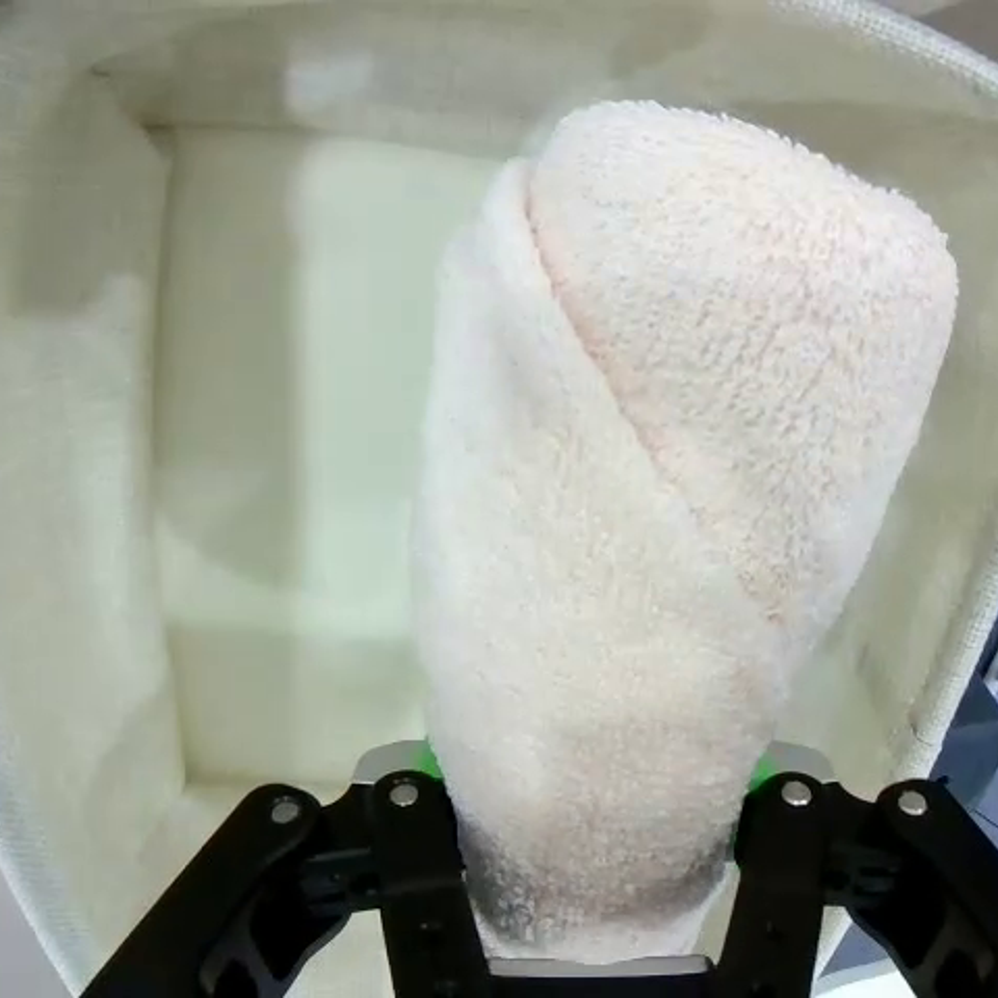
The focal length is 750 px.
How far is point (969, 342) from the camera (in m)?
0.145
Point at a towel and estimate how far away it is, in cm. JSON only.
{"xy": [695, 323], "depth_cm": 7.4}
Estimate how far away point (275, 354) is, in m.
0.203
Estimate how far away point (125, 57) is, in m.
0.118
